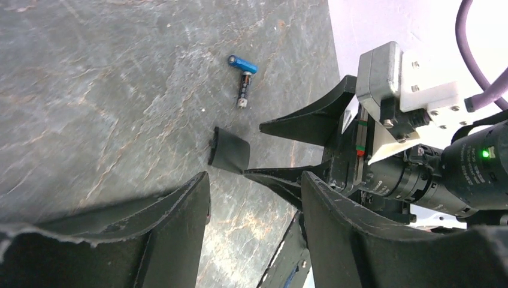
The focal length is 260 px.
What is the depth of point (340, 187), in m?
0.185
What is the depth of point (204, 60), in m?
0.245
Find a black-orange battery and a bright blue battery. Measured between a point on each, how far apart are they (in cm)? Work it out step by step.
Black-orange battery: at (245, 79), depth ≈ 28.8 cm
Bright blue battery: at (238, 63), depth ≈ 27.5 cm
Difference across the image ≈ 1.6 cm
Depth difference = 28.8 - 27.5 = 1.3 cm
Distance = √(difference across the image² + depth difference²) = √(1.6² + 1.3²) = 2.1 cm
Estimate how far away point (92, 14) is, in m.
0.162
